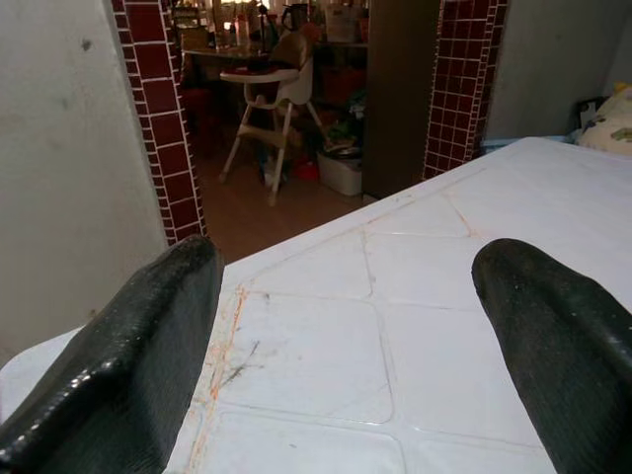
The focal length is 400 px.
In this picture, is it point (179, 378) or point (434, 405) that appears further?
point (434, 405)

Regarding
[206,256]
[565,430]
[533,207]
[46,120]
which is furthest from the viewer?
[46,120]

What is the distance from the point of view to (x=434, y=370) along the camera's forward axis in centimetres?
26.0

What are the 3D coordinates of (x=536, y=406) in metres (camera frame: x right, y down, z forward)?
(0.043, 0.034, 0.077)

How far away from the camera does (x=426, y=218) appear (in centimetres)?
44.4

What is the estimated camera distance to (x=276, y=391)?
25.0 cm

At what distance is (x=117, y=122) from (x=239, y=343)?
1.653 ft

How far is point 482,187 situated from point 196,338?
0.503 metres

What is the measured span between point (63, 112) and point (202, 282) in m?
0.647

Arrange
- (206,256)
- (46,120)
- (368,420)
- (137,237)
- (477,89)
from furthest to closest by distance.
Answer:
(477,89), (137,237), (46,120), (368,420), (206,256)

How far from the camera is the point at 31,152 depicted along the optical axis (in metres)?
0.593

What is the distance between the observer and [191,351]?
0.080m

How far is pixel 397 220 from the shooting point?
1.452 feet

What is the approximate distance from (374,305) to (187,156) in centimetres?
48.9

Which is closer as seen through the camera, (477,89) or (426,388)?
(426,388)

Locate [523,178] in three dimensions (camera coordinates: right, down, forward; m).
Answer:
(0.284, -0.072, 0.540)

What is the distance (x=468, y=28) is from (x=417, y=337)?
41.32 inches

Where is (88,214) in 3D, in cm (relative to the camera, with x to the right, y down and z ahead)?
(-37.7, -2.7, 66.3)

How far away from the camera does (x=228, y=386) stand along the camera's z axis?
25.3 cm

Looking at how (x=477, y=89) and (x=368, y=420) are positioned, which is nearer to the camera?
(x=368, y=420)

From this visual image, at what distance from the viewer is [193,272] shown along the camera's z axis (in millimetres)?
80

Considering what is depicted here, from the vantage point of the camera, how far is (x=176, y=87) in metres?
0.635
